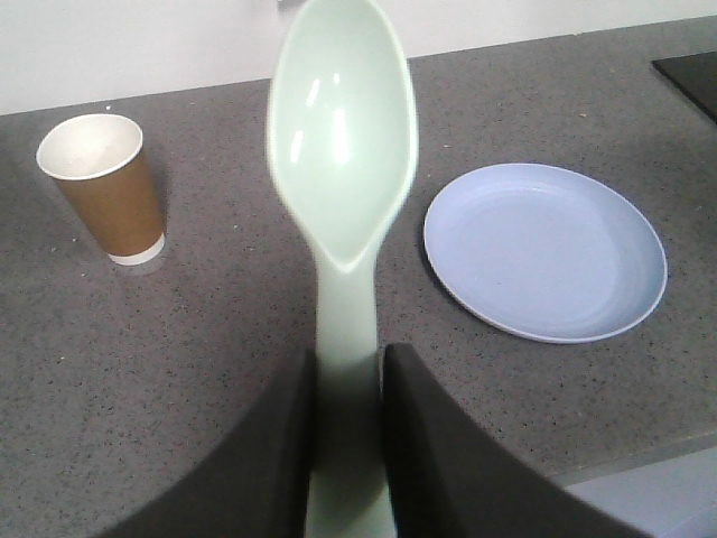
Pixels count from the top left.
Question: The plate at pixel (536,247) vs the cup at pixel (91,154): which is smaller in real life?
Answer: the cup

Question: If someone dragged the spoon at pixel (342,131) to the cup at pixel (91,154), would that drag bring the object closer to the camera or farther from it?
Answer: farther

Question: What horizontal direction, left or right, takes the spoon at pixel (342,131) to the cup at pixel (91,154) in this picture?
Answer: left

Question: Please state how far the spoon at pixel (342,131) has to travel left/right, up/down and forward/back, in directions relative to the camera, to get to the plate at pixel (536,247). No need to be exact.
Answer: 189 millimeters right, 32 millimeters down, 419 millimeters forward

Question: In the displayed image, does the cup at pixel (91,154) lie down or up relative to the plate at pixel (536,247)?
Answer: up

